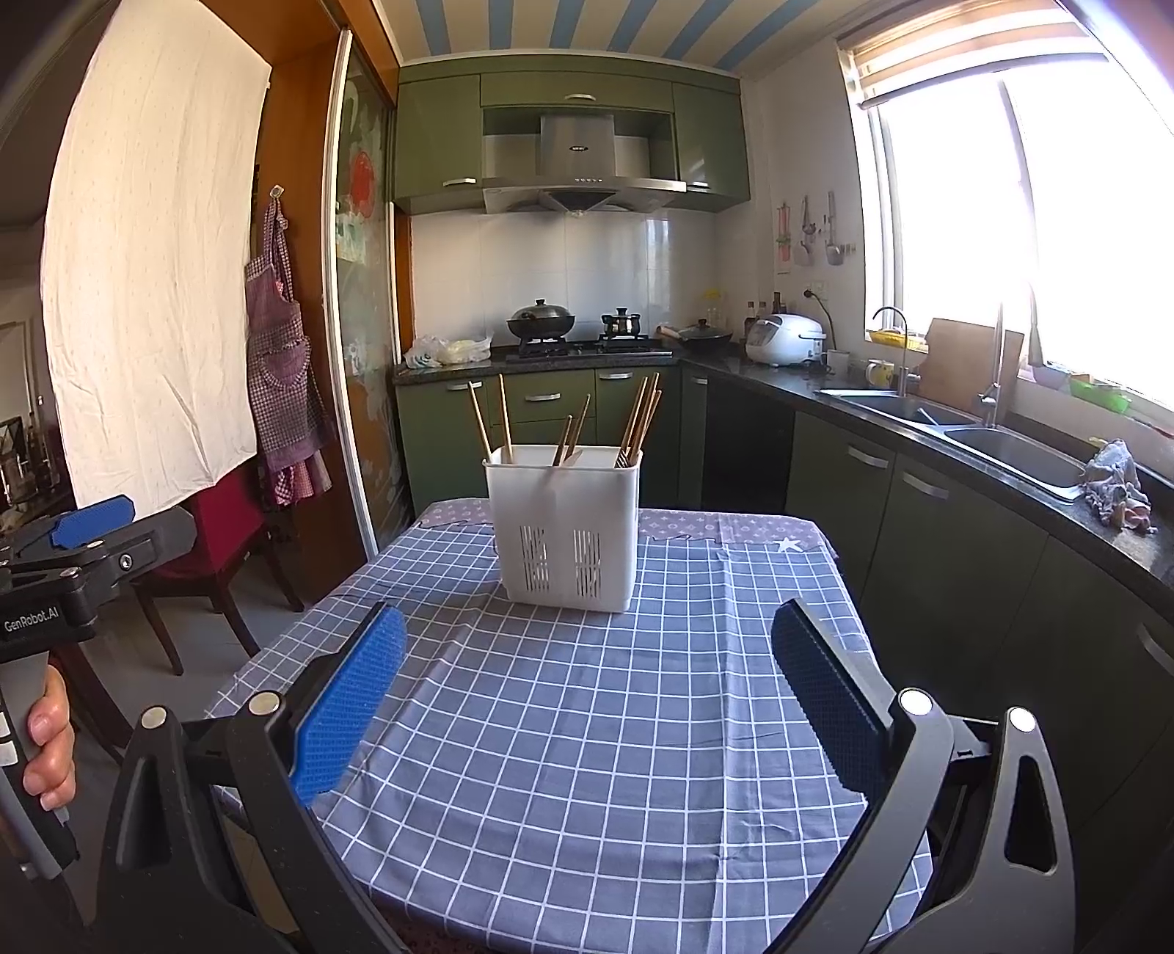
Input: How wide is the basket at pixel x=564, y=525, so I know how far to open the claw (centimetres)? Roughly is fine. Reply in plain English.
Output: To fit around the basket at pixel x=564, y=525, the fingers should spread 14 centimetres.
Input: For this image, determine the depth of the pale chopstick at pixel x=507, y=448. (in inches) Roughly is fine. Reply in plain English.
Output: In this image, the depth of the pale chopstick at pixel x=507, y=448 is roughly 18 inches.
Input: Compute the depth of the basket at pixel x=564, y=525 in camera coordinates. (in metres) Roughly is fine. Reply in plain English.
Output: From where the picture was taken, the basket at pixel x=564, y=525 is about 0.42 metres away.
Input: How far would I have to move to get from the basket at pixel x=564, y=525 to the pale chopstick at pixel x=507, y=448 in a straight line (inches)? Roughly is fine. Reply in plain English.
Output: The estimated distance from the pale chopstick at pixel x=507, y=448 to the basket at pixel x=564, y=525 is 4 inches.
